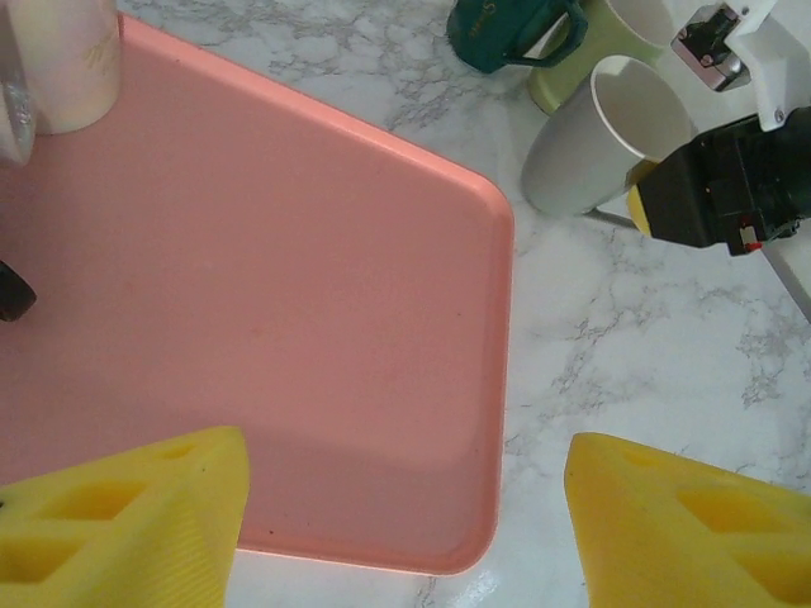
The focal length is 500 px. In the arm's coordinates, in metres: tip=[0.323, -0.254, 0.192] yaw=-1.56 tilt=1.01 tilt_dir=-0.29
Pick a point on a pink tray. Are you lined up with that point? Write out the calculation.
Pink tray: at (243, 259)
Spot straight below the gripper: (253, 495)
Gap right in the picture ≈ -0.022 m
Gap up in the picture ≈ 0.124 m
Picture right, in the arm's axes = (cos(yaw), sin(yaw)) = (cos(-1.56), sin(-1.56)) = (0.011, -1.000)
Picture up, in the arm's axes = (-sin(yaw), cos(yaw)) = (1.000, 0.011)
Move = gap right * picture right + gap up * picture up = -0.022 * (0.011, -1.000) + 0.124 * (1.000, 0.011) = (0.124, 0.023) m
Goal = tip + move = (0.323, -0.254) + (0.124, 0.023) = (0.447, -0.231) m
Distance to move = sqrt(0.124^2 + 0.023^2) = 0.126 m
Lined up (within 0.02 m)? 0.126 >= 0.02, so no
